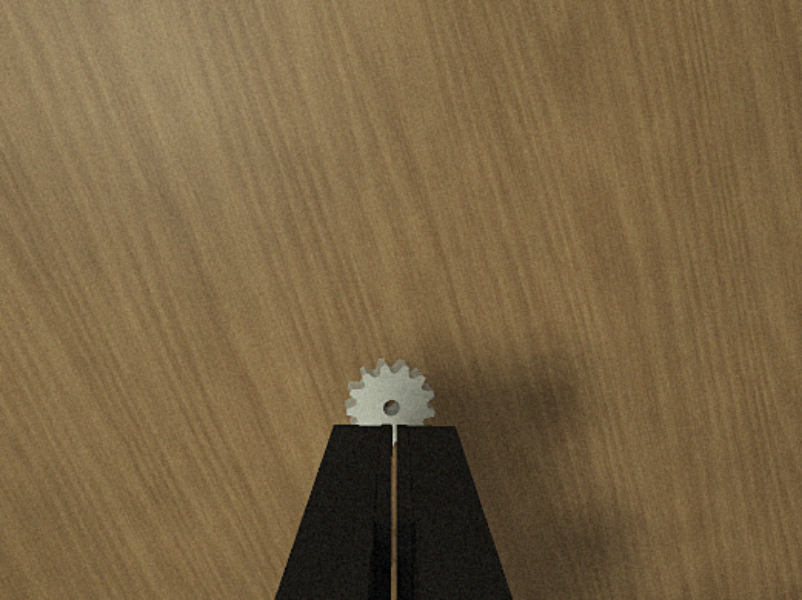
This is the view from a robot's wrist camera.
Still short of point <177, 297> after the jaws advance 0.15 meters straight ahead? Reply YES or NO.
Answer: NO
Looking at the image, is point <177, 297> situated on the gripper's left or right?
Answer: It's left for point <177, 297>.
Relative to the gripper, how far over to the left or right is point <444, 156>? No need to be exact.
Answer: Close to 2 centimeters to the right.
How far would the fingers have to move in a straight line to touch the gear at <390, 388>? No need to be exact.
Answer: That's about 8 centimeters.
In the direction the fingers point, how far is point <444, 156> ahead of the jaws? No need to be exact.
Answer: Roughly 9 centimeters.
